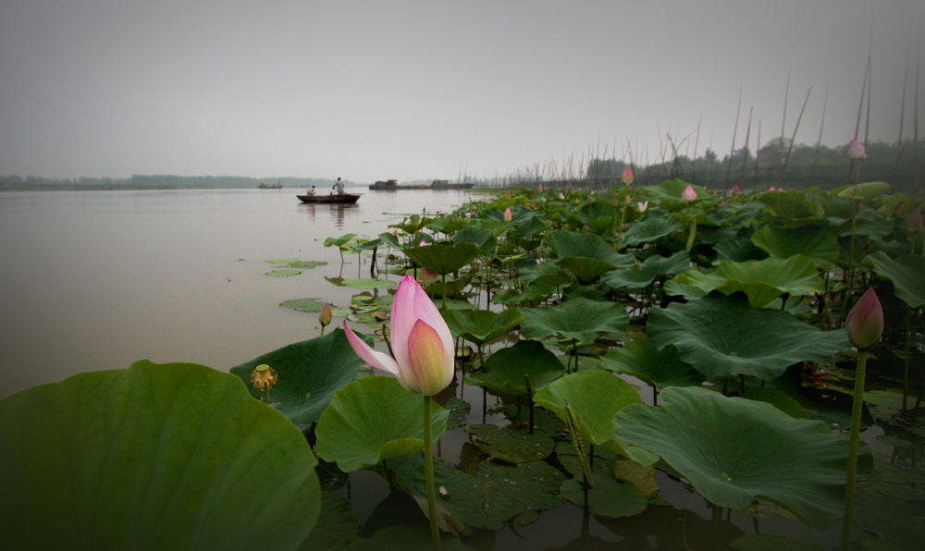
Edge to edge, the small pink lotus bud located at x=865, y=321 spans 0.047 metres.
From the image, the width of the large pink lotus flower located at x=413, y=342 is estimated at 0.111 metres.
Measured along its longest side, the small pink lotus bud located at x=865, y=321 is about 0.079 metres.
